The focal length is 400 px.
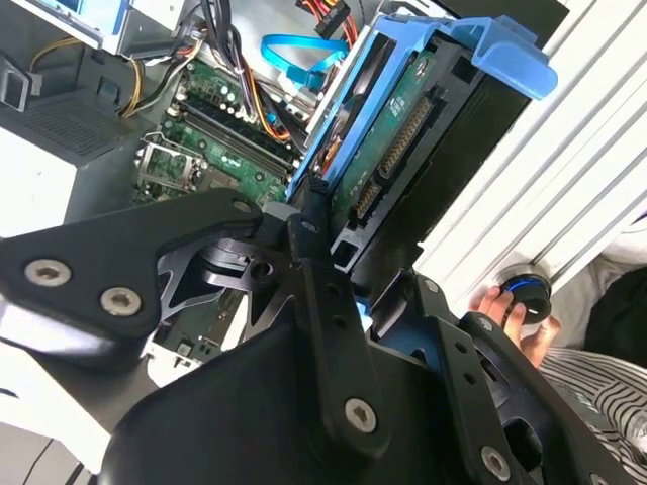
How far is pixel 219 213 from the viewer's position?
10.2 cm

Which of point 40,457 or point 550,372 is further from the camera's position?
point 40,457

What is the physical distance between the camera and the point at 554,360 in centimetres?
81.7

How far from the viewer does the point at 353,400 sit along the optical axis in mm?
65

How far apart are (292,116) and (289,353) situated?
0.346m

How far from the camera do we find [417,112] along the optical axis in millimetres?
114

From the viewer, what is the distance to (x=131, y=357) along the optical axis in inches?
2.56

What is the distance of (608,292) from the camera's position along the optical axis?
2.501 feet

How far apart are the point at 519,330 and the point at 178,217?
0.505m

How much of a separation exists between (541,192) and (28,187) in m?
0.535

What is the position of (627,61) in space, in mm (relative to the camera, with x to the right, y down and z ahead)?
(309, -182, 401)

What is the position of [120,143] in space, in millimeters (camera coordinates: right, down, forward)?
(-203, -98, 403)

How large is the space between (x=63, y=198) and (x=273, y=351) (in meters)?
0.360

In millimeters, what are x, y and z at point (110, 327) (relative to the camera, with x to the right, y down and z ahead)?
(-33, 14, 62)

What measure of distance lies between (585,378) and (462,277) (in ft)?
1.458

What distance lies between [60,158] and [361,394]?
366 millimetres

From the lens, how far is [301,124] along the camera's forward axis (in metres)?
0.392

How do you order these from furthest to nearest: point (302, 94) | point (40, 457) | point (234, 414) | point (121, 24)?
point (40, 457) > point (302, 94) > point (121, 24) > point (234, 414)

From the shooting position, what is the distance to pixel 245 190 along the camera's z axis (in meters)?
0.489

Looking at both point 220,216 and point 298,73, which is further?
point 298,73

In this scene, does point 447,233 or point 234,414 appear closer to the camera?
point 234,414

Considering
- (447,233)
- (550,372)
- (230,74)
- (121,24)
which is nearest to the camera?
(121,24)

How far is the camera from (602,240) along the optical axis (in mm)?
494
